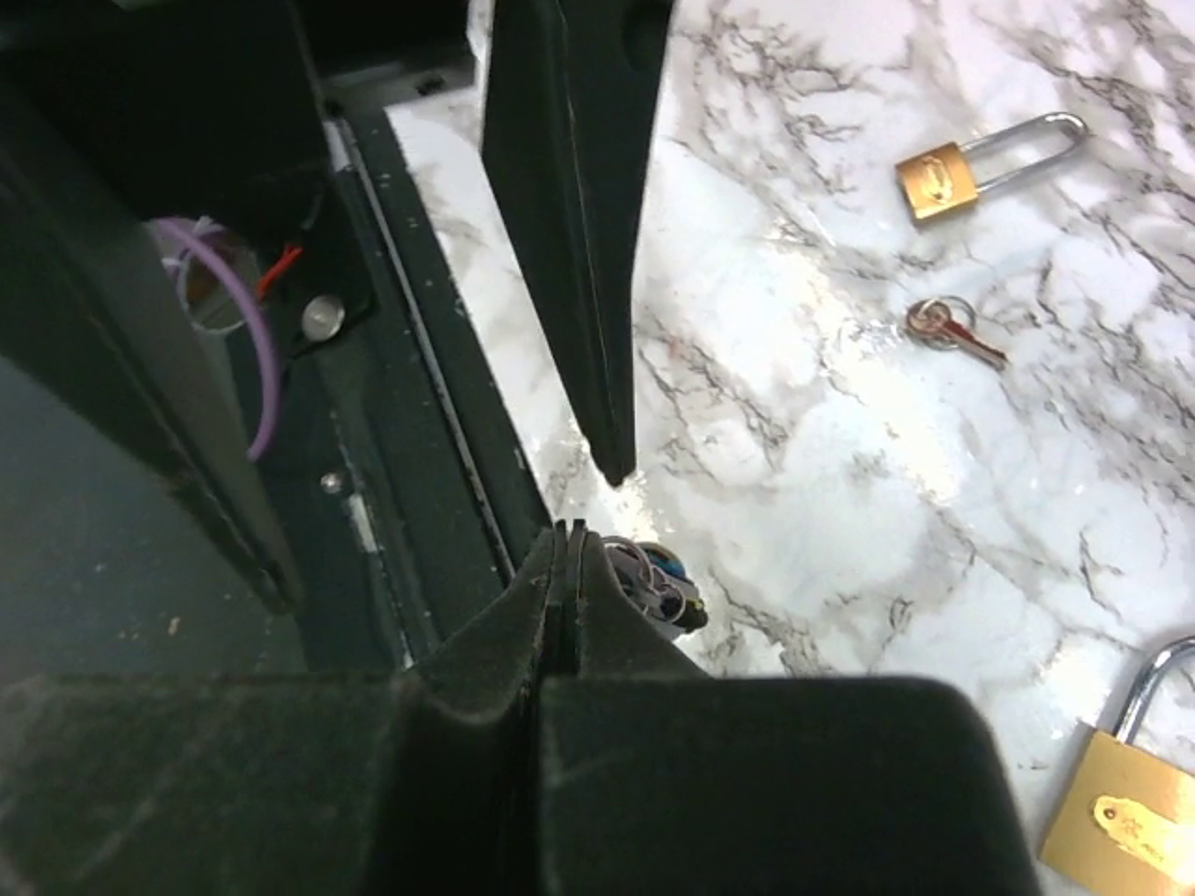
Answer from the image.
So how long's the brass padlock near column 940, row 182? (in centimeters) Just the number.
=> 7.7
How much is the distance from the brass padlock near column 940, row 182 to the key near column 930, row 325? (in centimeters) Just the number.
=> 6.3
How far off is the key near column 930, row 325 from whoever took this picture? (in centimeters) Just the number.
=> 31.3
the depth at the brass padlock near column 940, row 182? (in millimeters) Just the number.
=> 314
